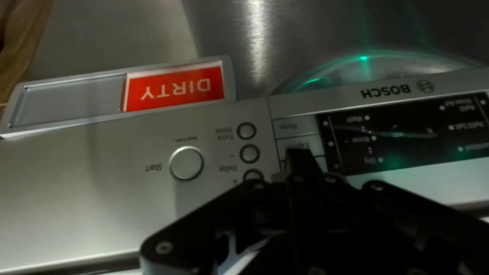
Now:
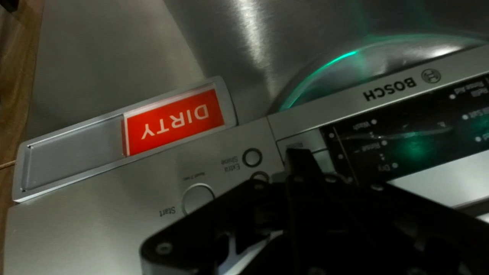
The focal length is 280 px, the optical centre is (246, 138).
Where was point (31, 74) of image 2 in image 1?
[41, 27]
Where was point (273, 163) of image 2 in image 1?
[266, 139]
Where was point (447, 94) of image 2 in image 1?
[437, 105]
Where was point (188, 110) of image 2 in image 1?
[191, 81]
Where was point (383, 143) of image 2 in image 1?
[373, 138]
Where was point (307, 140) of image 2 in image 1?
[301, 123]
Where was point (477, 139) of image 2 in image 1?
[460, 148]
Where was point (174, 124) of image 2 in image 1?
[175, 91]
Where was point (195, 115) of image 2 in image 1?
[197, 87]
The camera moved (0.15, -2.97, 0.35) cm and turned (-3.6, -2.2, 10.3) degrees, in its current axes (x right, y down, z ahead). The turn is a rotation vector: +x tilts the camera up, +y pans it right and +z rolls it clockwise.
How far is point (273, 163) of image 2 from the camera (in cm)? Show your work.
Match in image 1: (266, 139)
Lens distortion: small
Corrected for the turn = (266, 139) rotated by (3.6, 2.2, -10.3) degrees = (275, 117)
Parallax in y = 117 - 163 = -46 px
Pixels from centre = 117 - 138 = -21 px
Depth = (focal length * move down - pixels from centre * move ahead) / parallax = (280 * (-2.97) - (-21) * 0.35) / (-46) = (-831.6 - (-7.35)) / (-46) = -824.25 / (-46) = 17.9 cm
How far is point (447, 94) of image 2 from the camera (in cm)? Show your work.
Match in image 1: (437, 105)
Lens distortion: small
Corrected for the turn = (437, 105) rotated by (3.6, 2.2, -10.3) degrees = (445, 50)
Parallax in y = 50 - 94 = -44 px
Pixels from centre = 50 - 138 = -88 px
Depth = (focal length * move down - pixels from centre * move ahead) / parallax = (280 * (-2.97) - (-88) * 0.35) / (-44) = (-831.6 - (-30.8)) / (-44) = -800.8 / (-44) = 18.2 cm
